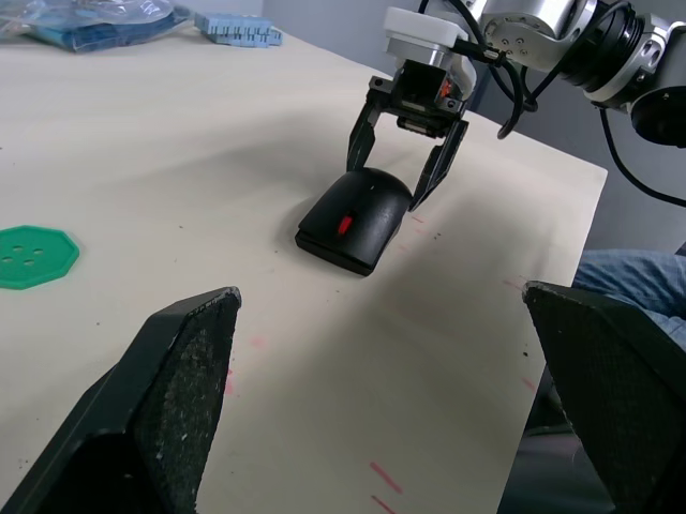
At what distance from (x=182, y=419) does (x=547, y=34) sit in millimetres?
344

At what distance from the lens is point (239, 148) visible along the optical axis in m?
0.38

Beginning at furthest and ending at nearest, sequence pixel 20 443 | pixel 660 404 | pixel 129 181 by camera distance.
pixel 129 181, pixel 20 443, pixel 660 404

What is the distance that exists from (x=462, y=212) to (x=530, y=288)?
31.0 centimetres

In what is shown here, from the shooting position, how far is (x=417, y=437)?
183 millimetres

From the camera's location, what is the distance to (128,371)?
62mm

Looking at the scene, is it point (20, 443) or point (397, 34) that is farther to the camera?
point (397, 34)

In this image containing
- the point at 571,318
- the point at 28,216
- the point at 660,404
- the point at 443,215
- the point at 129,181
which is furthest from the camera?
the point at 443,215

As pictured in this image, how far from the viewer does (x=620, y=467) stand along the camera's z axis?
0.07 meters

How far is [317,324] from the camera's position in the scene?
0.23 metres

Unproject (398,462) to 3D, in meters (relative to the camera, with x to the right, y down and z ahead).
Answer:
(0.020, 0.085, 0.172)

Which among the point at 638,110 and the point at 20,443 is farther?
the point at 638,110

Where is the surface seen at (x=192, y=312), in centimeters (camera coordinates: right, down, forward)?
(-2.9, 1.0, 7.7)

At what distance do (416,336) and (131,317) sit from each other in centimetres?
14.8

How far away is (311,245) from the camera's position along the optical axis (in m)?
0.28

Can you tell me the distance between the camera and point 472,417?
201mm

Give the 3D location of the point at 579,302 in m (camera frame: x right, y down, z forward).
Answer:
(0.045, 0.009, 0.082)

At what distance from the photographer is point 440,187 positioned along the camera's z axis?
0.43m

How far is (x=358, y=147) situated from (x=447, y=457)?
250 mm

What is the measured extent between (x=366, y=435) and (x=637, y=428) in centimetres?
12.8

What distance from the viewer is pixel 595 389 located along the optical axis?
76 mm

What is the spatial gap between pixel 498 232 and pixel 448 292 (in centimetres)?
13.4

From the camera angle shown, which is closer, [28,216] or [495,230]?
[28,216]
